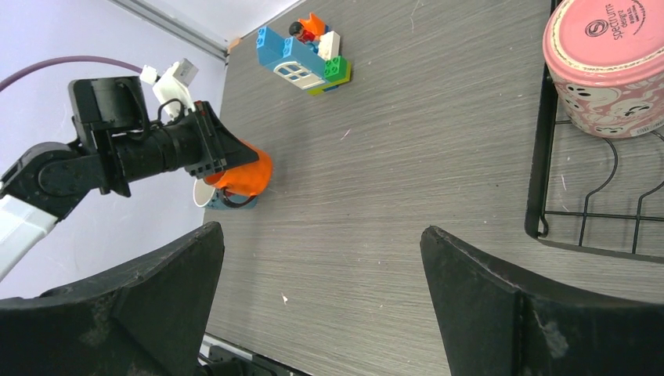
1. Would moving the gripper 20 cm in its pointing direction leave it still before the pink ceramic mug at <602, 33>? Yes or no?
No
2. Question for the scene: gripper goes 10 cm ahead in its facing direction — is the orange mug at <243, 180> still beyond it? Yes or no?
Yes
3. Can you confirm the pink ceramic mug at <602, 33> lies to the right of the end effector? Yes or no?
Yes
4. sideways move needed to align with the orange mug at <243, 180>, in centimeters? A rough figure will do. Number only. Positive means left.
+13
